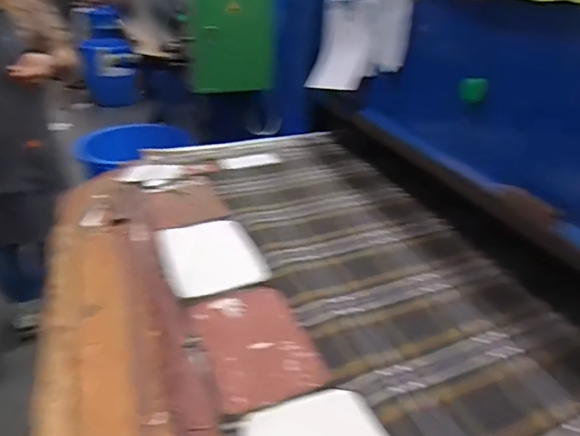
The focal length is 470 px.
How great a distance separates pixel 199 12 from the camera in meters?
1.916

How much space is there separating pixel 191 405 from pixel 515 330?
407mm

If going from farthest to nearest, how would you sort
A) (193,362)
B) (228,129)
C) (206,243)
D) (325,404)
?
1. (228,129)
2. (206,243)
3. (193,362)
4. (325,404)

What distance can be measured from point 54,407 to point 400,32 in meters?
0.797

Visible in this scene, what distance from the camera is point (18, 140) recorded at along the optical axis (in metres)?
1.662

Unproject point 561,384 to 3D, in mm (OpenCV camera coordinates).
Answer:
(309, 189, 534)

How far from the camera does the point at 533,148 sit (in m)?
0.793

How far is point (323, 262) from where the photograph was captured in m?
0.723

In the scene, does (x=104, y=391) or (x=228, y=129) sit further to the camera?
(x=228, y=129)

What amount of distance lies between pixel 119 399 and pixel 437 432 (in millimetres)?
361

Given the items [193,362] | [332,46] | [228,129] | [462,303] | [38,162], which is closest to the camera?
[193,362]

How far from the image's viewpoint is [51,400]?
486mm

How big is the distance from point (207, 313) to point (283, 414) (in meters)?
0.188

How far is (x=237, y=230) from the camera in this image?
0.795m

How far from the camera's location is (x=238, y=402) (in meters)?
0.498

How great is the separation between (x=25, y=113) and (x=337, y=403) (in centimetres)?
157.5

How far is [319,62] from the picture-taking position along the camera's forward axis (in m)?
1.118

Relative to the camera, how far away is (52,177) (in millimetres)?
1783

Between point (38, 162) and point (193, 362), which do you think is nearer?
point (193, 362)

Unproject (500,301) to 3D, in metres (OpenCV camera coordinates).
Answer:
(0.290, 0.114, 0.646)

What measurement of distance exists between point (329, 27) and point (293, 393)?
83.3cm

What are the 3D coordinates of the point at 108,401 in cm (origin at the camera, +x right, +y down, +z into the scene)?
(-21.0, 21.2, 54.3)

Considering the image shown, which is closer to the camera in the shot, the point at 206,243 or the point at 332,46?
the point at 206,243
